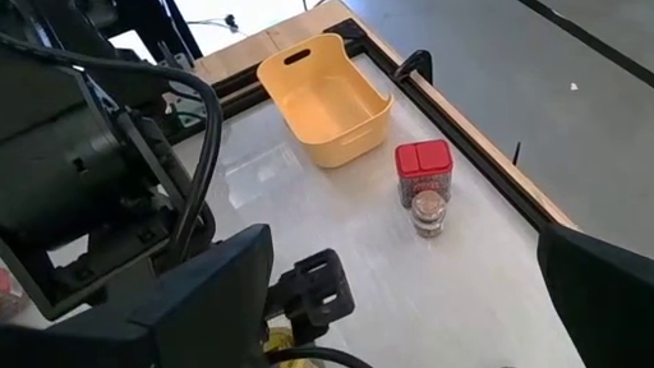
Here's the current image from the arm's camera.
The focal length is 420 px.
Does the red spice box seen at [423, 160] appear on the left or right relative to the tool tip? right
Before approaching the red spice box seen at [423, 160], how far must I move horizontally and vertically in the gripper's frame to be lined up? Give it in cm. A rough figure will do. right: 5 cm; down: 11 cm
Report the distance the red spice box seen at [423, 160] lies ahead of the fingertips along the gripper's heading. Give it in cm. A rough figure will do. 37 cm
